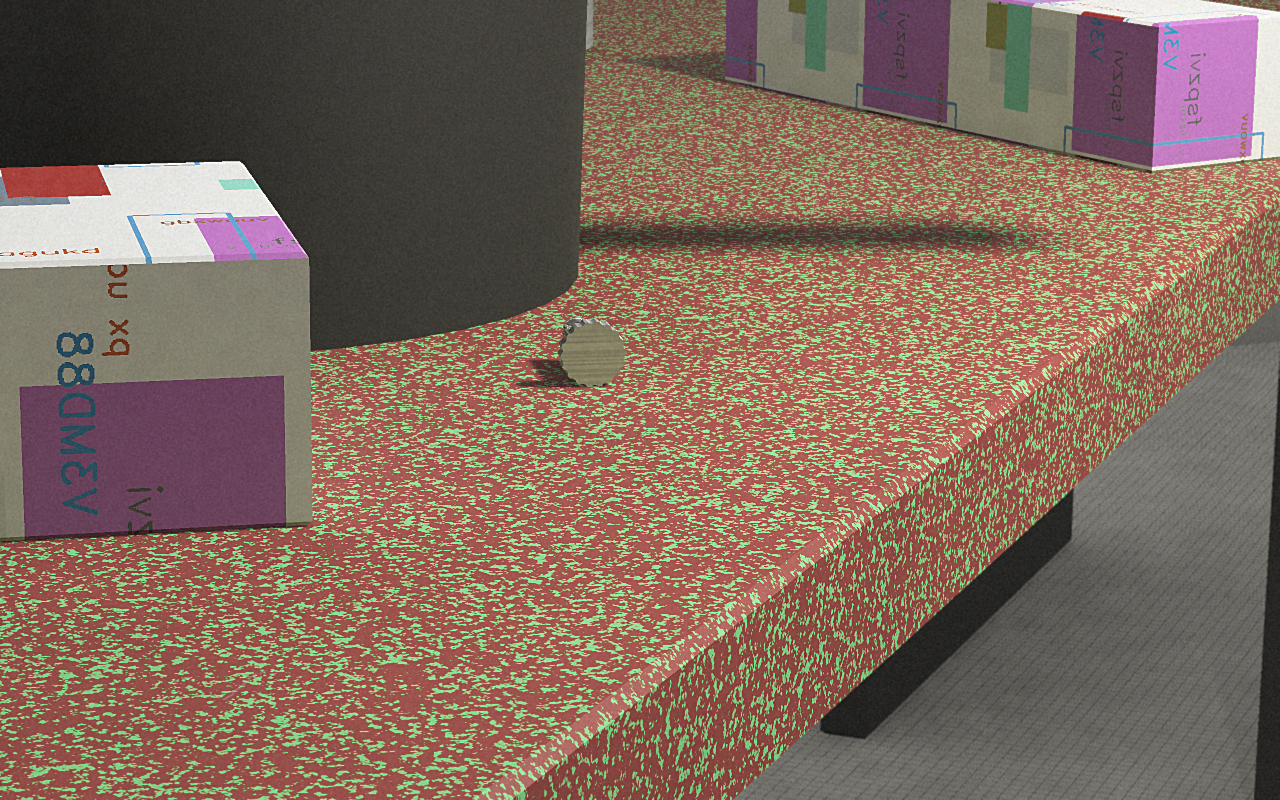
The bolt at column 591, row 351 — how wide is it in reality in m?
Approx. 0.012 m.

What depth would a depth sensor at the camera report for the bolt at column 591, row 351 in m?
Approx. 0.584 m.

